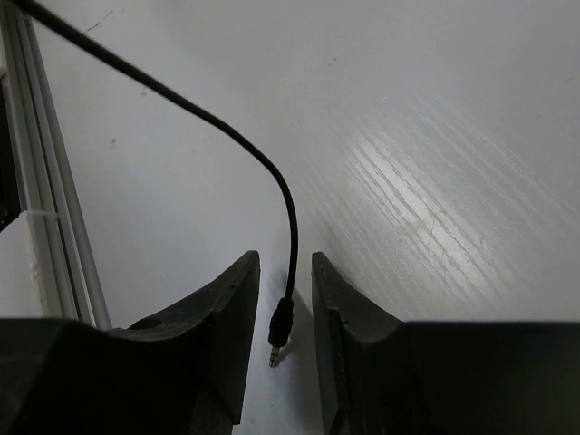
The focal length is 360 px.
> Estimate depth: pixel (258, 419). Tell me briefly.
Relative to the camera, pixel (258, 419) sits at a depth of 0.144 m.
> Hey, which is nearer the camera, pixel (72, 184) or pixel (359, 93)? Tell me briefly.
Weighing pixel (72, 184) against pixel (359, 93) for camera distance, the nearer is pixel (359, 93).
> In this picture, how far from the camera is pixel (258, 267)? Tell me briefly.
The depth of pixel (258, 267) is 0.141 m.
